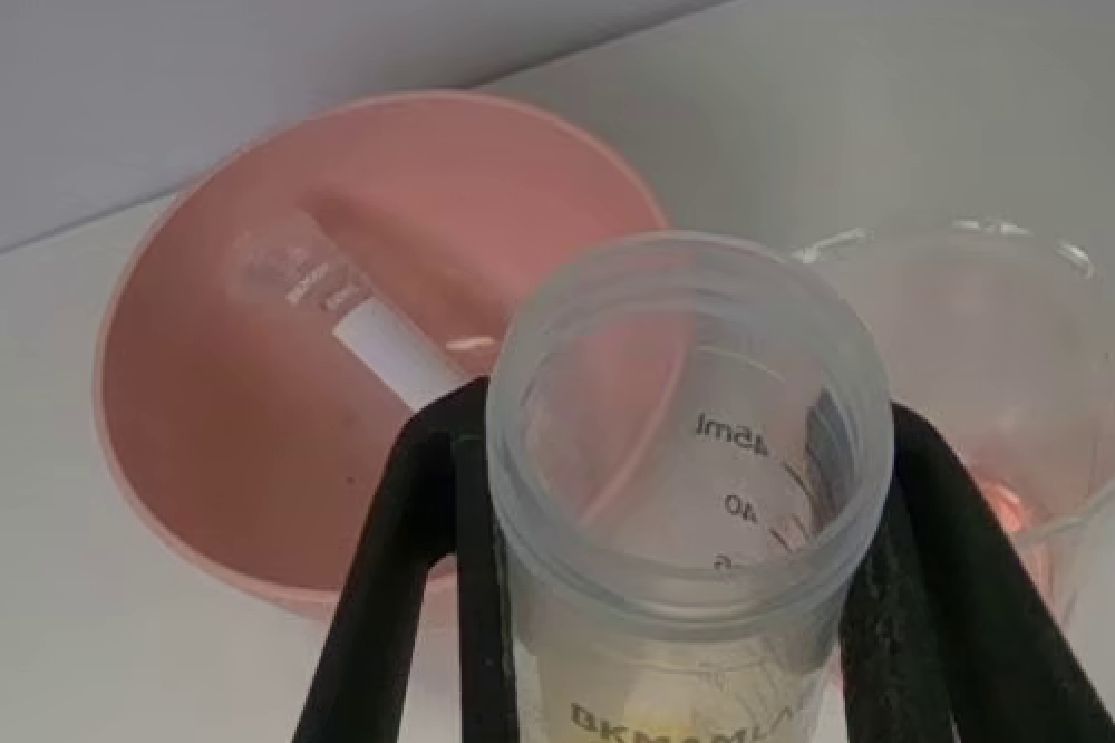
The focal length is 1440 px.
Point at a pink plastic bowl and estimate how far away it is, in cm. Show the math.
Position in the image: (458, 186)
Endpoints: (149, 526), (517, 103)
Size in the image = sqrt((517 - 149)^2 + (526 - 103)^2) = 561 px
Real size: about 14.5 cm
Distance = focal length * real size / size in the image = 1440 * 14.5 / 561 = 37.2 cm
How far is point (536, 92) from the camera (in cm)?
48.1
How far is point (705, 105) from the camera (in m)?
0.467
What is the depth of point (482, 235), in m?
0.415
